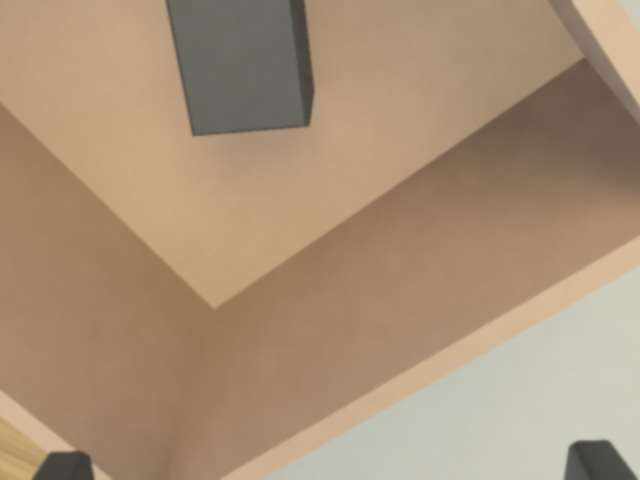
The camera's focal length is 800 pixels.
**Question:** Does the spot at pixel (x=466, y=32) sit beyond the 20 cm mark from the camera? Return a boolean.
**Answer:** False

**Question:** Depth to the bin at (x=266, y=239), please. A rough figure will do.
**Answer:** 19 cm.

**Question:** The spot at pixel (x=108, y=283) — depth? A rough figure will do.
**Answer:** Estimated at 17 cm.

